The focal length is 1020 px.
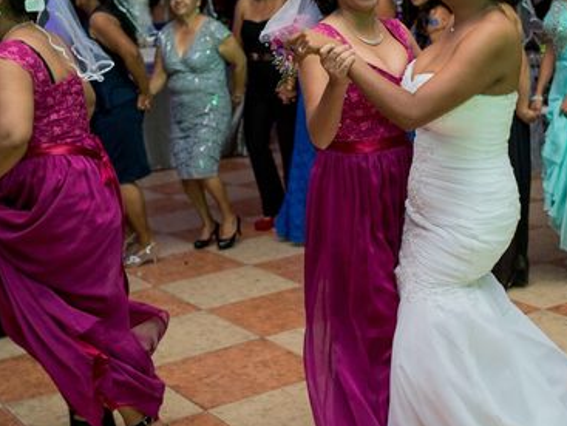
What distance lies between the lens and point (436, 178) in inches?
99.7

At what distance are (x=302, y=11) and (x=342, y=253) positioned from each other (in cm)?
82

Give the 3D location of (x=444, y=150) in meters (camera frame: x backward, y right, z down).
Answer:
(-2.51, 0.40, -0.15)

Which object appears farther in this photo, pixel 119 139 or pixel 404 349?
pixel 119 139

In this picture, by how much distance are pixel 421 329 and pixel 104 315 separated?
0.95 m

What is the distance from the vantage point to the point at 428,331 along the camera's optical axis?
2519 millimetres

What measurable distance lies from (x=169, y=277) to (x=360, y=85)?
10.6ft

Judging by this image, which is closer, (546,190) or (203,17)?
(546,190)

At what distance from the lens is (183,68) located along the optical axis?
19.3ft

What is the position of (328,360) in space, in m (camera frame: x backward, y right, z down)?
(-2.66, 0.12, 0.38)

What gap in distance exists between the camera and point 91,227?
2962 millimetres

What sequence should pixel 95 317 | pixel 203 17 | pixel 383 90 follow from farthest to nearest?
pixel 203 17 → pixel 95 317 → pixel 383 90

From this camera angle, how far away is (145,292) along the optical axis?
517cm

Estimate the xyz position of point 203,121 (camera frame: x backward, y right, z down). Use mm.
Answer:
(-5930, -462, -531)

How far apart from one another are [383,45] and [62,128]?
97 cm

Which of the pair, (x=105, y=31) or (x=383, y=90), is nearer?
(x=383, y=90)

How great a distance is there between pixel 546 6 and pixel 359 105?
867 cm

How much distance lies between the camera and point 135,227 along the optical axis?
5720 mm

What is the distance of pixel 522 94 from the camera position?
429cm

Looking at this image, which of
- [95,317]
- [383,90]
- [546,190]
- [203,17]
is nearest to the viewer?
[383,90]

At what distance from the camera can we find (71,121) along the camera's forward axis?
3050 millimetres

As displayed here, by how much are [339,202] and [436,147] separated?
1.02 ft

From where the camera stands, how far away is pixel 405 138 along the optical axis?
278 centimetres
